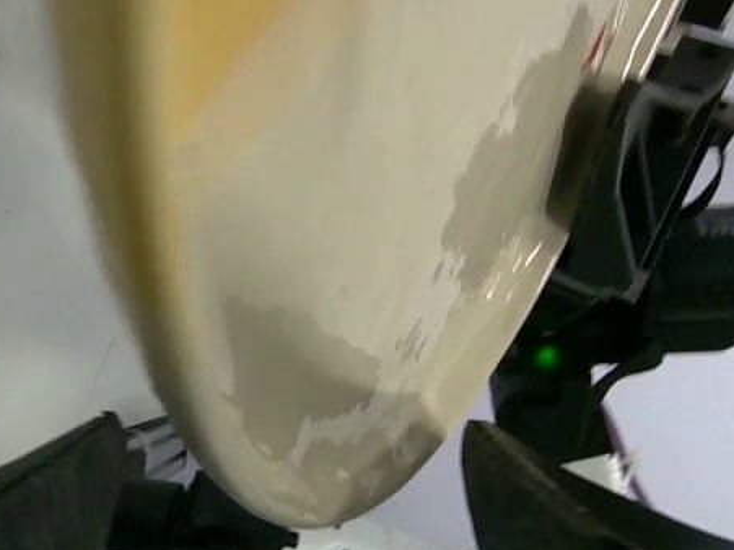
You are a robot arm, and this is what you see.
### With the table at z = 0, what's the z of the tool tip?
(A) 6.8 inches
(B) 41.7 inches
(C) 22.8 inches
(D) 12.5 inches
A

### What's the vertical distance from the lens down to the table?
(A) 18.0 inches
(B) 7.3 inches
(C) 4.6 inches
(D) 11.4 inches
B

